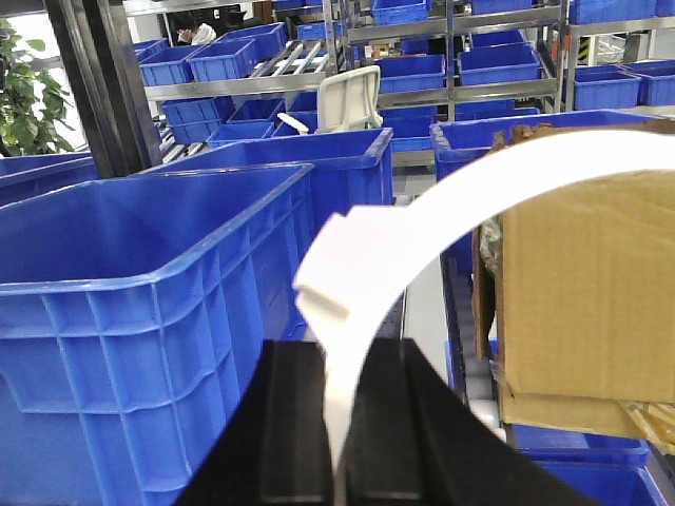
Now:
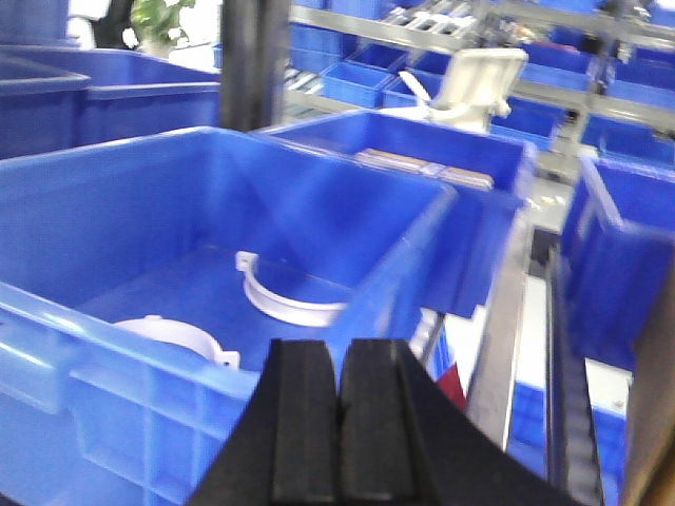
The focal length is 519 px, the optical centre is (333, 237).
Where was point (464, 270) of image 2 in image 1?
hidden
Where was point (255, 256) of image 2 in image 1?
hidden
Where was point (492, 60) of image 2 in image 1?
[353, 81]
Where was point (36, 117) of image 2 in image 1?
out of view
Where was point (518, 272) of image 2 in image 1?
hidden
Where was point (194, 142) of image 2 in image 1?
[75, 197]
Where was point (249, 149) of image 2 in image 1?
[129, 188]
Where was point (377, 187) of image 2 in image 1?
[250, 184]
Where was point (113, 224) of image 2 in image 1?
[16, 281]
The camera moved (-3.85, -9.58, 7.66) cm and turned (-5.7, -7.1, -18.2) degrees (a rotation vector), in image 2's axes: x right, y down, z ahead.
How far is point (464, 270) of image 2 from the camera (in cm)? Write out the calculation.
In image 1: hidden, so can't triangulate
Depth ≈ 62.0 cm
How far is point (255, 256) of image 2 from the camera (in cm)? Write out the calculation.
In image 1: hidden, so can't triangulate
Depth ≈ 65.0 cm
